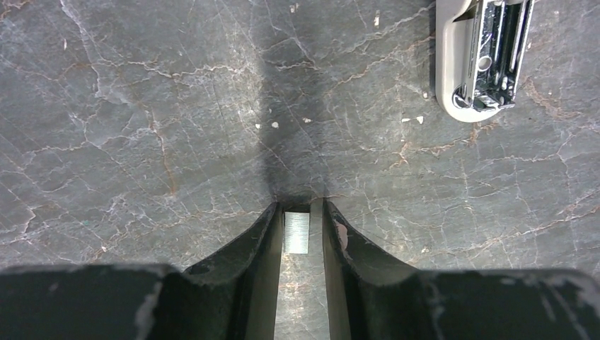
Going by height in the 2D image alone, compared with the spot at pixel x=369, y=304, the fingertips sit higher.
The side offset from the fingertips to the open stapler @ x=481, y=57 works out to 2.3 inches right.
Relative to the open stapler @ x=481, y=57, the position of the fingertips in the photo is lower.
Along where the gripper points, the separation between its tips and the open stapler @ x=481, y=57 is 0.4 inches.
